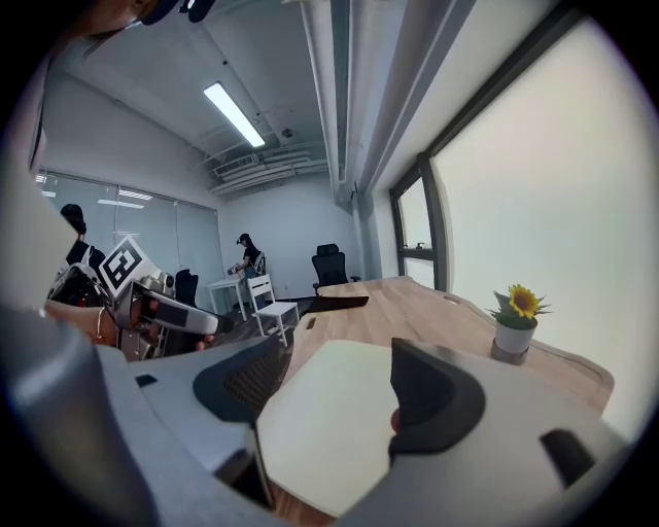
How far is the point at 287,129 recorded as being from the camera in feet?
6.270

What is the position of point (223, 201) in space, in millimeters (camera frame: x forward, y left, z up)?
(3202, 2678, 1458)

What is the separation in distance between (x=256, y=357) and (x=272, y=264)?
3467mm

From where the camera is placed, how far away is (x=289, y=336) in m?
2.026

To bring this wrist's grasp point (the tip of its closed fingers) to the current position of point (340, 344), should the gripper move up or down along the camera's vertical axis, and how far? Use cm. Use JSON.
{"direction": "down", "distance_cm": 17.0}

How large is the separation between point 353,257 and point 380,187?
1.587 metres

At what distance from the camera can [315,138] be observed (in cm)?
255.1

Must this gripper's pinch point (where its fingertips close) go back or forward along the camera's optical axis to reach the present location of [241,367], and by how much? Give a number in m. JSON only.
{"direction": "back", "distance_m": 0.053}

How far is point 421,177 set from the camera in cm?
120.1

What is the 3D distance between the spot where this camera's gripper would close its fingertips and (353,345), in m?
0.319

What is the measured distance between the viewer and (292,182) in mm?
3158

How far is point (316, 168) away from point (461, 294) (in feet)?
10.140

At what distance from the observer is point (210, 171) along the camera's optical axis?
255.0 centimetres

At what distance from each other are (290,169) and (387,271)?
103.87 inches

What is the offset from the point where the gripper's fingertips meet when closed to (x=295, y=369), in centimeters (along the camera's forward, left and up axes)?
(27.3, 10.2, -25.2)

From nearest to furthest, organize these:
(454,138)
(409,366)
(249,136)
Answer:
(409,366)
(454,138)
(249,136)

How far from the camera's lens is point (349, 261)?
3226mm

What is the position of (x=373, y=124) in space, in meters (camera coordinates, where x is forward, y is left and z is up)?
(1.042, -0.333, 1.157)

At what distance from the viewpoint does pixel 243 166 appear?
2505 millimetres

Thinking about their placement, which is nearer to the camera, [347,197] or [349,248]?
[347,197]

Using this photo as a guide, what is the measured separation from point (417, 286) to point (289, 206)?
9.878 feet

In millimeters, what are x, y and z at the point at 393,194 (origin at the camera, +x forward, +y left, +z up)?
(2000, -840, 936)

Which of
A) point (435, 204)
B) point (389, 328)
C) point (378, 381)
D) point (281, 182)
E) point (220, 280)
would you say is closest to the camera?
point (378, 381)

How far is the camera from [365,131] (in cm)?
106.1

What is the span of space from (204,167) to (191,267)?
87.23 inches

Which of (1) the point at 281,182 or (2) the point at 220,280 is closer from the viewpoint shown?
(2) the point at 220,280
